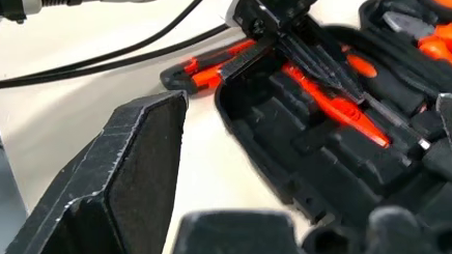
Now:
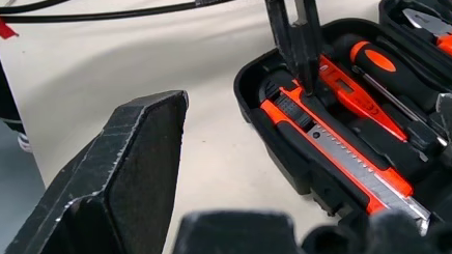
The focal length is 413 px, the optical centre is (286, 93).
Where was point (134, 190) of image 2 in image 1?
on the gripper
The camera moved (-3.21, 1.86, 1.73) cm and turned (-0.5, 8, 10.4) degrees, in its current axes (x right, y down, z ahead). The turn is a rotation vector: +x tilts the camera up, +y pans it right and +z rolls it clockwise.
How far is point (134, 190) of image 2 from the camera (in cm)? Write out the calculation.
Same point in image 1: it moves with the camera, so can't triangulate
Estimated depth ≈ 6.6 cm
